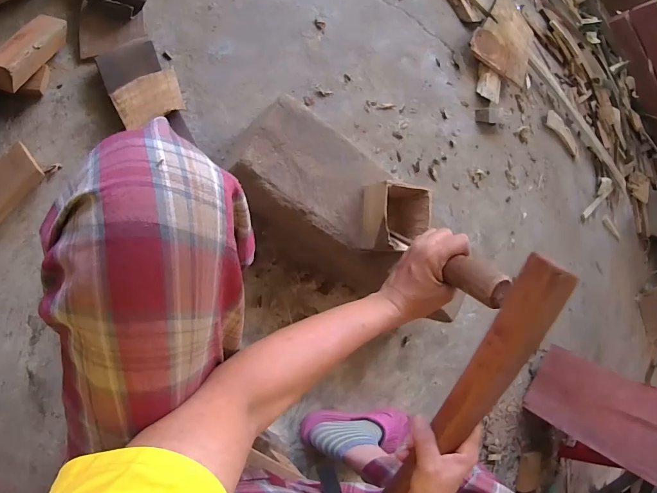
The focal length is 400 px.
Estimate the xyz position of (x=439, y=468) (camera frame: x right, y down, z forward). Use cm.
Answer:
(10.8, 22.0, 33.6)

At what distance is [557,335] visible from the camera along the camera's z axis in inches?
43.32

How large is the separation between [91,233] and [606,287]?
5.588 feet

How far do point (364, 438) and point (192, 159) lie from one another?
60.5cm

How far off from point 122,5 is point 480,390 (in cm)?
75.6

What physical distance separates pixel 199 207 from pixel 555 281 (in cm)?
28.2

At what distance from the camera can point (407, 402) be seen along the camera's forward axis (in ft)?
2.647

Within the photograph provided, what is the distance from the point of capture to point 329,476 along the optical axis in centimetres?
45.3

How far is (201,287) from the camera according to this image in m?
0.203

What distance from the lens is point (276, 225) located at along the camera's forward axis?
64.2 cm

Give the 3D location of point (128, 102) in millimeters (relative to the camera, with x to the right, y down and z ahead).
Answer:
(-312, -224, 527)

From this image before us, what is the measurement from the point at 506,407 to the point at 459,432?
2.596 feet

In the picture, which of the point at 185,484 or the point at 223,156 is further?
the point at 223,156

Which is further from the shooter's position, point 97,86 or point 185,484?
point 97,86

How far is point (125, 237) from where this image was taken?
16.5 centimetres

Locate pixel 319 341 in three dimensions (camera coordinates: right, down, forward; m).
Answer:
(-0.008, 0.085, 0.347)

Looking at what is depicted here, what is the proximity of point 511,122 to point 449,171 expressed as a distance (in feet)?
1.046

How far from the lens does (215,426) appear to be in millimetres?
235

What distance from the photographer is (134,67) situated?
0.535 metres

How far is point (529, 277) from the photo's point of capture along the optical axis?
0.306 m
